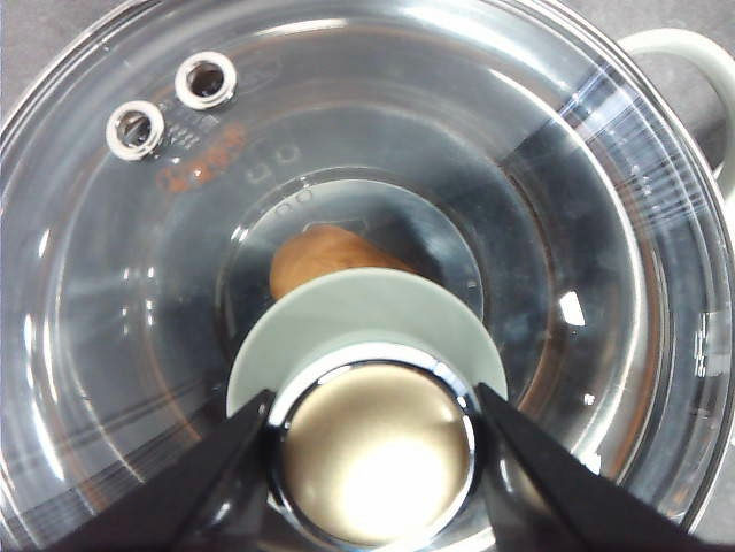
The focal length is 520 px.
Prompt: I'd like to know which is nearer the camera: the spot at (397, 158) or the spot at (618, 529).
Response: the spot at (618, 529)

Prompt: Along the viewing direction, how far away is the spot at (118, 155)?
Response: 15.8 cm

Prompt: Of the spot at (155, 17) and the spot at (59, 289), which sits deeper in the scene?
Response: the spot at (59, 289)

